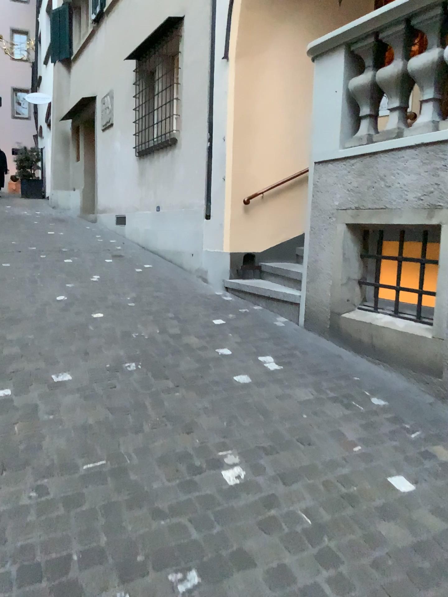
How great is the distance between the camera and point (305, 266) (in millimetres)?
4172

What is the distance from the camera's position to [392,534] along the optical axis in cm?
185

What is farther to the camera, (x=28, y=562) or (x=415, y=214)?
(x=415, y=214)

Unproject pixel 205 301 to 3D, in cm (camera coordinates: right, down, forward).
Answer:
(-17, 9, 476)

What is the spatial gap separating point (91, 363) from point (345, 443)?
5.48 feet

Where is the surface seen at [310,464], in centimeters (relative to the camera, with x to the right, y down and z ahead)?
(40, 79, 227)

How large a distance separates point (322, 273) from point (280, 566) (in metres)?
2.58

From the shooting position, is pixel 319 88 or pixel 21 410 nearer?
pixel 21 410

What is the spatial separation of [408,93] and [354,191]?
0.73 m

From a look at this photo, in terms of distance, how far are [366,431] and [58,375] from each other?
5.96 ft

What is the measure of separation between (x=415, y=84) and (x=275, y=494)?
266 centimetres

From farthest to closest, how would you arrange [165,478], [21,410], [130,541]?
1. [21,410]
2. [165,478]
3. [130,541]

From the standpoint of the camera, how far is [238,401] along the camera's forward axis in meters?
2.84

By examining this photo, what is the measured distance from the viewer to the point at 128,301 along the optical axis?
15.0 ft

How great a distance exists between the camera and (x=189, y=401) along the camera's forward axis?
281 cm

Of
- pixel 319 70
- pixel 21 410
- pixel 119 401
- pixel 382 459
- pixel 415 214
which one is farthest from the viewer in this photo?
pixel 319 70

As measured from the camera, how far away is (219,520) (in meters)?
1.86

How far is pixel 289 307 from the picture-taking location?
15.2 ft

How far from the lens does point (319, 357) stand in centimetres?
358

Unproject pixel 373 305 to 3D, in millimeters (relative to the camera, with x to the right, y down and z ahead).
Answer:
(1166, 105, 3834)

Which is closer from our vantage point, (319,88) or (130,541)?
(130,541)

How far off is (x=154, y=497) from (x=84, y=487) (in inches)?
11.5

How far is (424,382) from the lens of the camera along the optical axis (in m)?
3.17
